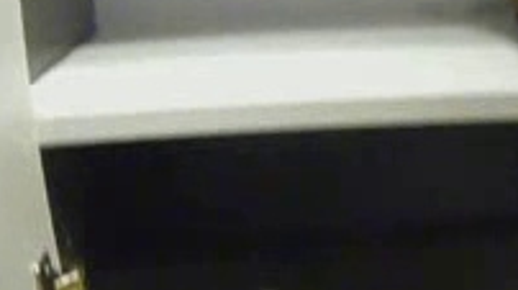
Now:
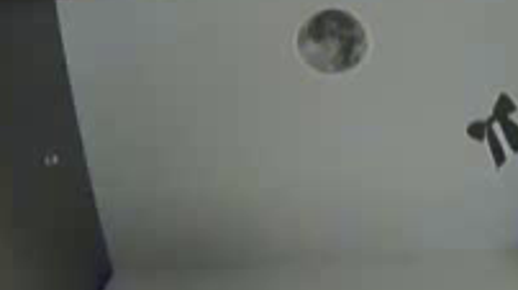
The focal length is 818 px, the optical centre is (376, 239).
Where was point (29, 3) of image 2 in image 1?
out of view
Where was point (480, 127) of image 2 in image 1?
out of view
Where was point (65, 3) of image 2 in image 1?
out of view
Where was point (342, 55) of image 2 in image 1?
out of view
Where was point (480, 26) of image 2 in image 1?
out of view
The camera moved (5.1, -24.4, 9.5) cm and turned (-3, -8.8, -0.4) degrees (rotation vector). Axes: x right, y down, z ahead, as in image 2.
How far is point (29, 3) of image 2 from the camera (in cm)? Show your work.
Match in image 1: out of view, so can't triangulate
Depth by eye ≈ 40.6 cm
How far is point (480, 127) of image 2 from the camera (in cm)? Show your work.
Match in image 1: out of view, so can't triangulate
Depth by eye ≈ 48.4 cm
